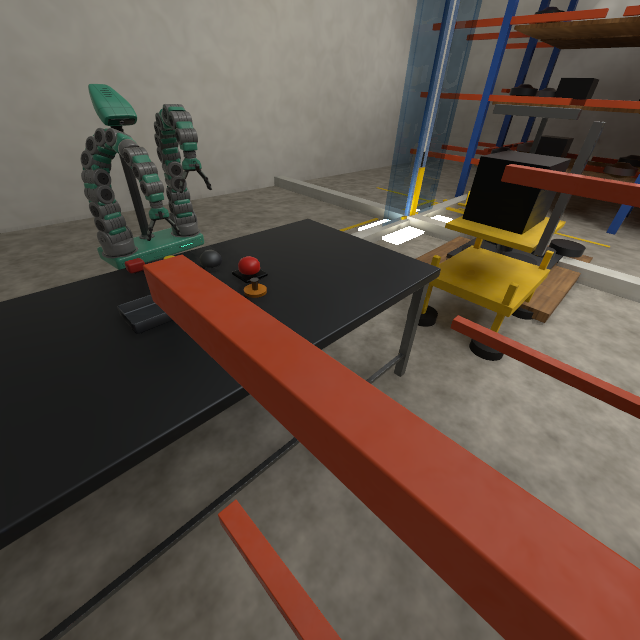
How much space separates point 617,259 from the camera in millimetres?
4320

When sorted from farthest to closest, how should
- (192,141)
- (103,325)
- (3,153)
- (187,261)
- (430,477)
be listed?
(3,153) → (192,141) → (103,325) → (187,261) → (430,477)

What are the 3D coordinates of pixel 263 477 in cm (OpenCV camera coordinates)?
(-29.7, 82.9, 169.8)

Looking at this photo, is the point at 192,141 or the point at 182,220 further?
the point at 182,220

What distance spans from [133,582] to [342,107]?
27.336 ft

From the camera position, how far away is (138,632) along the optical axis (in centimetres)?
120.1

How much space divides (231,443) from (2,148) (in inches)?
185.98

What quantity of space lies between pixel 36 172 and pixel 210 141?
2509 millimetres

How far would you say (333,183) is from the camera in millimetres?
7200

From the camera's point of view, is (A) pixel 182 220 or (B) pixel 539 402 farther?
(B) pixel 539 402

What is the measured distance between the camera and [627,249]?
4.638 meters

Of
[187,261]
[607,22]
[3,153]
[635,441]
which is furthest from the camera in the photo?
[607,22]

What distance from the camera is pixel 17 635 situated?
1.181 m

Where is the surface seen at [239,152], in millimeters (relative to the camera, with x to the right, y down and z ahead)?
(-1482, -3084, 5945)

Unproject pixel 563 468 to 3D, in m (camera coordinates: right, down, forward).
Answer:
(1.367, 0.834, 1.813)

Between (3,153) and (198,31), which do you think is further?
(198,31)

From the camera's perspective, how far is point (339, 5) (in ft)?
19.936

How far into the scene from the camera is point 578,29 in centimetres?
492.6

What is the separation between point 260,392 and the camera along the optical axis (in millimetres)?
322

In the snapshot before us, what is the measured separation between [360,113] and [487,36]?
2.766 meters

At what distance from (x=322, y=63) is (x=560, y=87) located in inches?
185.83

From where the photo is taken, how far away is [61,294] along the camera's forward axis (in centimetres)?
149.7

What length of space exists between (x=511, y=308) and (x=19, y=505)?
2.648 meters
